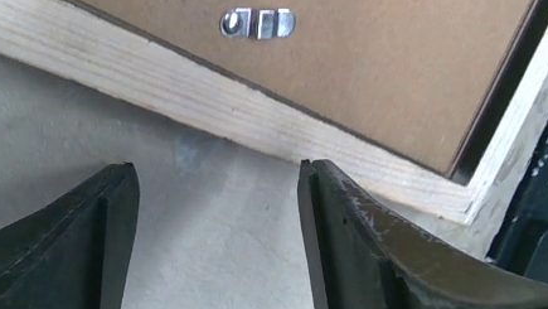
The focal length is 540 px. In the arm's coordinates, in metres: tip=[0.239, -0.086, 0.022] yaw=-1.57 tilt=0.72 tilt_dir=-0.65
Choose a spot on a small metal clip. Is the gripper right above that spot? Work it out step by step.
Small metal clip: pixel (261, 24)
Spot straight below the gripper: (198, 155)
Offset right in the image ~ 0.015 m
Offset up in the image ~ 0.040 m
Image right, in the arm's axes = (cos(yaw), sin(yaw)) = (cos(-1.57), sin(-1.57)) = (0.001, -1.000)
Image up, in the arm's axes = (-sin(yaw), cos(yaw)) = (1.000, 0.001)
Move = offset right * image right + offset up * image up = 0.015 * (0.001, -1.000) + 0.040 * (1.000, 0.001) = (0.040, -0.015) m
New position = tip + move = (0.239, -0.086) + (0.040, -0.015) = (0.279, -0.101) m
Length of the move = sqrt(0.040**2 + (-0.015)**2) = 0.043 m
Lined up (within 0.02 m)? 0.043 >= 0.02, so no
